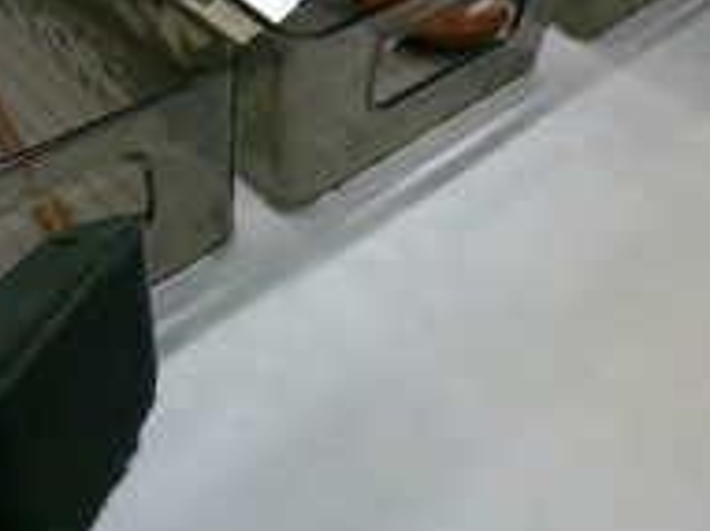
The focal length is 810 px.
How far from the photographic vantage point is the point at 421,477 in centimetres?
23.2

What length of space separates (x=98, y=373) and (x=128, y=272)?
0.50 inches

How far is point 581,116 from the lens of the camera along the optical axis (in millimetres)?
340

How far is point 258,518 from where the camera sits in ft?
0.723

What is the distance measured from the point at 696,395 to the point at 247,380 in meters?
0.142

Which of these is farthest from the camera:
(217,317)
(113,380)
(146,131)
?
(217,317)

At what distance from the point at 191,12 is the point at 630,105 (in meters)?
0.203

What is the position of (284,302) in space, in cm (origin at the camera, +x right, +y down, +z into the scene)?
(-2.3, 1.2, 26.5)

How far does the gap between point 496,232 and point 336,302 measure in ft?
0.222

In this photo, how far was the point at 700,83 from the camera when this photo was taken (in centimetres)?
36.5

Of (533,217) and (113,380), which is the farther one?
(533,217)

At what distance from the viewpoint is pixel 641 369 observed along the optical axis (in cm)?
26.1

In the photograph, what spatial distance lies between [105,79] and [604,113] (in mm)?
206

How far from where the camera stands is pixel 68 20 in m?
0.307

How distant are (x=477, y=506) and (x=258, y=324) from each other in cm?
8.6

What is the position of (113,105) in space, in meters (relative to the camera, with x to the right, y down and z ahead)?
(-0.091, -0.061, 0.306)

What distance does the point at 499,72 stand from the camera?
1.083ft

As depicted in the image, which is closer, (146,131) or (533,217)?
(146,131)

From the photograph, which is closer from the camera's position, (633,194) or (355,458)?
(355,458)

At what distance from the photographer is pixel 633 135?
0.335 meters

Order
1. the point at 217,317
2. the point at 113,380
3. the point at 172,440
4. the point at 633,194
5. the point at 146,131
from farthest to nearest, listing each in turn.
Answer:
the point at 633,194
the point at 217,317
the point at 172,440
the point at 146,131
the point at 113,380

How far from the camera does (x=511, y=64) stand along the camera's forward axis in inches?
13.10

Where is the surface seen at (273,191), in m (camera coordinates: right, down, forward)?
(-0.029, -0.027, 0.286)
